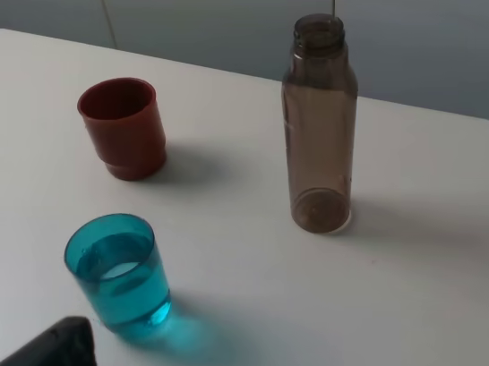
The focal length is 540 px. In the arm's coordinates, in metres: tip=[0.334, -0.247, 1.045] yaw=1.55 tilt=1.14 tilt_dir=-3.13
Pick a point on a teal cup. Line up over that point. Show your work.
Teal cup: at (119, 276)
Spot straight below the gripper: below the image
Gap right in the image ≈ -0.137 m
Gap up in the image ≈ 0.176 m
Image right, in the arm's axes = (cos(yaw), sin(yaw)) = (cos(1.55), sin(1.55)) = (0.021, 1.000)
Image up, in the arm's axes = (-sin(yaw), cos(yaw)) = (-1.000, 0.021)
Move = gap right × image right + gap up × image up = -0.137 × (0.021, 1.000) + 0.176 × (-1.000, 0.021) = (-0.179, -0.133) m
Target = tip + move = (0.334, -0.247) + (-0.179, -0.133) = (0.155, -0.380) m
Distance to move = √((-0.179)² + (-0.133)²) = 0.223 m
Lined up already (within 0.02 m)? 0.223 ≥ 0.02, so no
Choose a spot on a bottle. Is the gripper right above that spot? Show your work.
Bottle: at (320, 129)
Spot straight below the gripper: below the image
Gap right in the image ≈ 0.021 m
Gap up in the image ≈ 0.290 m
Image right, in the arm's axes = (cos(yaw), sin(yaw)) = (cos(1.55), sin(1.55)) = (0.021, 1.000)
Image up, in the arm's axes = (-sin(yaw), cos(yaw)) = (-1.000, 0.021)
Move = gap right × image right + gap up × image up = 0.021 × (0.021, 1.000) + 0.290 × (-1.000, 0.021) = (-0.290, 0.027) m
Target = tip + move = (0.334, -0.247) + (-0.290, 0.027) = (0.044, -0.220) m
Distance to move = √((-0.290)² + 0.027²) = 0.291 m
Lined up (within 0.02 m)? 0.291 ≥ 0.02, so no
